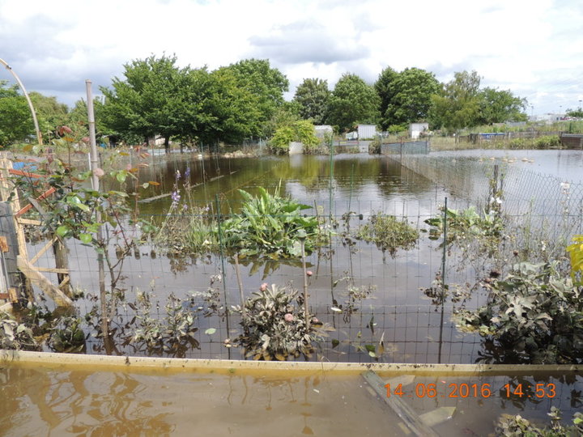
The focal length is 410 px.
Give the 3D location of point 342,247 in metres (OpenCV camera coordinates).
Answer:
(0.87, 0.49, 7.11)

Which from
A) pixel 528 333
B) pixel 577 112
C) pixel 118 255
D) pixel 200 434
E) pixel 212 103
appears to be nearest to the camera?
pixel 200 434

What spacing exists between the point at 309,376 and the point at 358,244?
4196mm

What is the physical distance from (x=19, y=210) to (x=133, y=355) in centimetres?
222

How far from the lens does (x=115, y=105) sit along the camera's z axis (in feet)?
79.6

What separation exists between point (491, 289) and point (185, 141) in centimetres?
2580

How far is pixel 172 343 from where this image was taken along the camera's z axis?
3.98m

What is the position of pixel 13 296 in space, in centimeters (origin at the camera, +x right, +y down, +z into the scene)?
(-301, 85, 447)

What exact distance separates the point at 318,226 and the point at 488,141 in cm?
3275

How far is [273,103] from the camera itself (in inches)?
1708

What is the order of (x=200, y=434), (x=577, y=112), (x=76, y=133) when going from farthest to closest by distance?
(x=577, y=112)
(x=76, y=133)
(x=200, y=434)

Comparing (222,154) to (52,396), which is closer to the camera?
(52,396)

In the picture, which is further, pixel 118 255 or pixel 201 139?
pixel 201 139

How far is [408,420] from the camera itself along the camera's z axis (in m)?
2.66

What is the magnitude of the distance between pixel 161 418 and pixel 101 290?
1.57m

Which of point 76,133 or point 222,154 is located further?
point 222,154

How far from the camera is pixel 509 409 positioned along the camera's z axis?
292 cm

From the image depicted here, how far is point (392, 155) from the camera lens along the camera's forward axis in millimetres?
27234

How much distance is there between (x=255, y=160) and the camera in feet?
93.0

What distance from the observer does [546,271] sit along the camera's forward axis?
355 cm

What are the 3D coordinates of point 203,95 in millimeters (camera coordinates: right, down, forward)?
(-5364, -7540, 25234)

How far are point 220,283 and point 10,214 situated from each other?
249cm

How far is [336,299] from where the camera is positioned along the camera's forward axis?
4875mm
